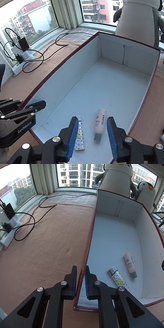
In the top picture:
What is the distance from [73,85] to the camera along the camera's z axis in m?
0.301

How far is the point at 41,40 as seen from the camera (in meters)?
0.543

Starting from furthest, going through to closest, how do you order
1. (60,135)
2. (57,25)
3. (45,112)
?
(57,25) → (45,112) → (60,135)

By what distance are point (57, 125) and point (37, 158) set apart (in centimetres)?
19.0

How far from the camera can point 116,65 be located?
1.069ft

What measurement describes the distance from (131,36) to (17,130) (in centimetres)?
39.9

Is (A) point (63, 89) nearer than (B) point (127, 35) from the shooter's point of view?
Yes

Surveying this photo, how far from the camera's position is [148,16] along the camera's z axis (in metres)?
0.232

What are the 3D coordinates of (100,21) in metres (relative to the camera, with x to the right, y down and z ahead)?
(0.097, -0.358, 0.530)

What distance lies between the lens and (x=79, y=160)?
6.60 inches

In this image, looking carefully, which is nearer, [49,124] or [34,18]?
[49,124]

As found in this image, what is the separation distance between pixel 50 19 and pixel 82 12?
0.198m

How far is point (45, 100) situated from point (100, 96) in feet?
0.450

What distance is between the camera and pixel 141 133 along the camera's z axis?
0.185 m

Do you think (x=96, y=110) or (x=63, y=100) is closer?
(x=96, y=110)

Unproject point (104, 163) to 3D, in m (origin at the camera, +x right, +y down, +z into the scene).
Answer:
(0.044, 0.170, 0.163)

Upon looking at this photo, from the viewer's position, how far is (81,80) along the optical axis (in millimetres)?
314

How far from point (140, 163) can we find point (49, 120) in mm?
250

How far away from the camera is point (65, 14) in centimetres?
52.8

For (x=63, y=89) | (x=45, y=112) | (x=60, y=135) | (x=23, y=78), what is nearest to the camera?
(x=60, y=135)

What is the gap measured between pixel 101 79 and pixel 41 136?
0.221m

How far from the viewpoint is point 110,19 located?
0.479 meters

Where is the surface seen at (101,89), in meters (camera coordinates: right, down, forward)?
(0.055, 0.021, 0.280)
